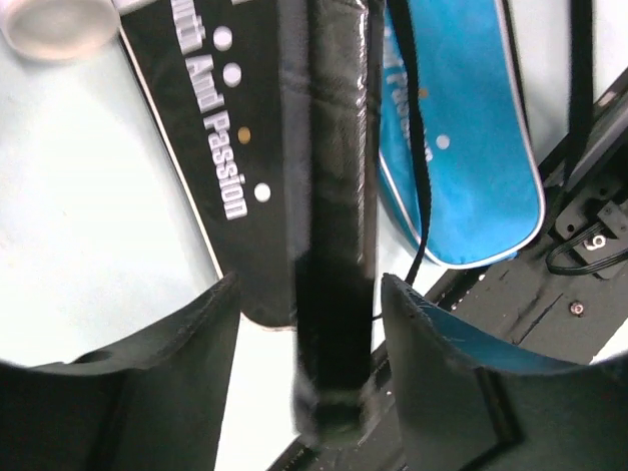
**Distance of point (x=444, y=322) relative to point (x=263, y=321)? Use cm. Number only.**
19.1

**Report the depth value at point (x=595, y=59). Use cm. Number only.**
30.4

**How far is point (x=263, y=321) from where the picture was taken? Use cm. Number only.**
27.3

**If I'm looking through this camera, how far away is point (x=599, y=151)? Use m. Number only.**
0.313

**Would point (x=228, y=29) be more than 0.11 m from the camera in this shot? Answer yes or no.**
yes

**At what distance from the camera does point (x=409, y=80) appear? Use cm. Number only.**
28.6

